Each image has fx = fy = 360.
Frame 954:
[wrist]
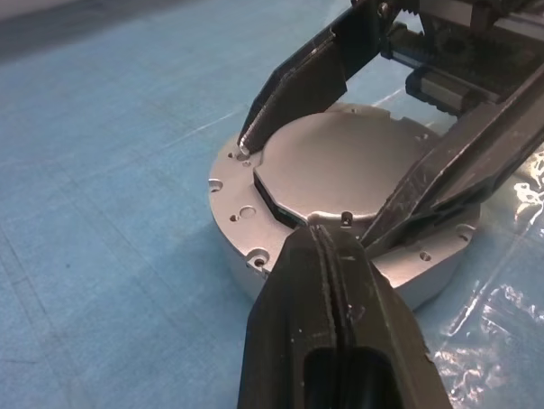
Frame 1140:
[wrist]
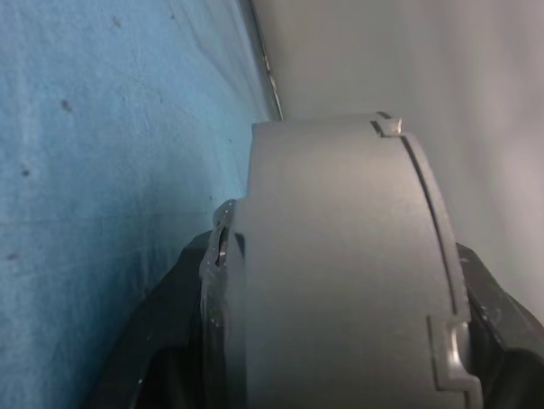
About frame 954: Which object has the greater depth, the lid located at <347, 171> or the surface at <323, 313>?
The lid located at <347, 171>.

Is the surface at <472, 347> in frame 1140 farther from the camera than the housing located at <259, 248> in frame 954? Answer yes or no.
No.

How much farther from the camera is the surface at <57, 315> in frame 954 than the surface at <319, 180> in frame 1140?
74 mm.

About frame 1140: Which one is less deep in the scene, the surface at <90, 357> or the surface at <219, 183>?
The surface at <90, 357>.

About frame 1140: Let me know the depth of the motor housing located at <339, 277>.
58 mm.

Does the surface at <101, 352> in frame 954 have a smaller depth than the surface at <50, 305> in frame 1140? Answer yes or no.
No.

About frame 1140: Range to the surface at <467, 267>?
75 mm.

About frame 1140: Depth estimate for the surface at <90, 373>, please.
68 mm.

